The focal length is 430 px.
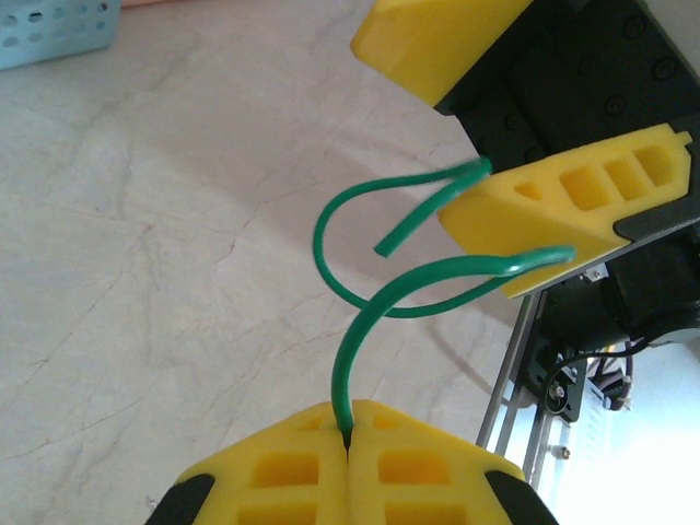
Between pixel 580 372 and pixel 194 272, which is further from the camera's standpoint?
pixel 580 372

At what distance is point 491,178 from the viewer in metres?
0.10

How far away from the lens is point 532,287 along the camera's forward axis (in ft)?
0.36

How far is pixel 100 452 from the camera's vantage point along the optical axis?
209 mm

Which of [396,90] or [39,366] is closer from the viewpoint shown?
[39,366]

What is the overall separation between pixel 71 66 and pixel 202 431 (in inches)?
10.21

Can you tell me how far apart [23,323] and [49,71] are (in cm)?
17.4

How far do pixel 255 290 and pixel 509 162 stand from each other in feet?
0.61

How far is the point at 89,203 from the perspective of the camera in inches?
10.18

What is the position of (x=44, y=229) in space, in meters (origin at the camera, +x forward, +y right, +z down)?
(0.239, -0.169, -0.020)

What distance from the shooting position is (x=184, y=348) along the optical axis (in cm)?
25.1

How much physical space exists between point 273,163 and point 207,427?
20.6cm

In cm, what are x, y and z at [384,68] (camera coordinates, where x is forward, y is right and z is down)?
(12.6, 1.2, -5.8)

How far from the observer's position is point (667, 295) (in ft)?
1.09

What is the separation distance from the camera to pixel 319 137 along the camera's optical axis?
390mm

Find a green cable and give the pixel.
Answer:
(348, 348)

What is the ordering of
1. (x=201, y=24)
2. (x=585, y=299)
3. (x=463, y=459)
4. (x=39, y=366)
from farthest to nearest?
1. (x=585, y=299)
2. (x=201, y=24)
3. (x=39, y=366)
4. (x=463, y=459)

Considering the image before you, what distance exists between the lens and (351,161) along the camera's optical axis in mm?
398
